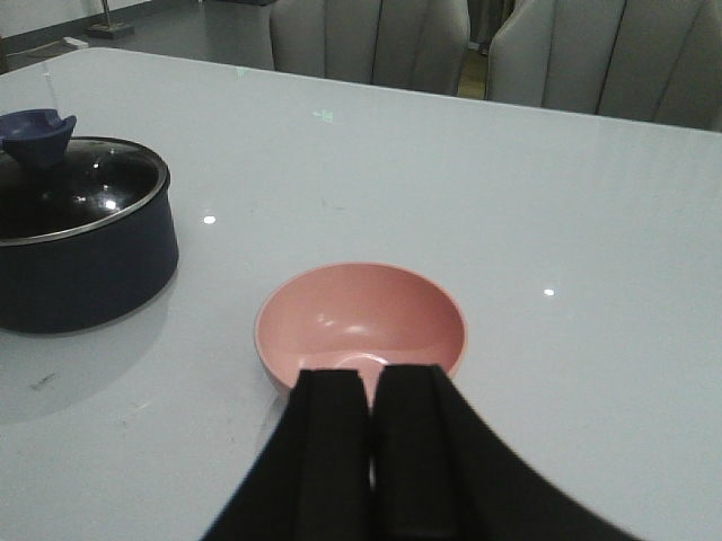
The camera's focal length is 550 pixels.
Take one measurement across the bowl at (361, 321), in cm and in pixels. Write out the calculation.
Real size ≈ 13.2 cm
Opposite edges: (259, 315), (465, 347)
Size in the image = √((465 - 259)² + (347 - 315)²) = 208 px
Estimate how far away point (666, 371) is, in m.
0.400
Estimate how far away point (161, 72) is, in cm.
94.0
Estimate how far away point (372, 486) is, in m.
0.087
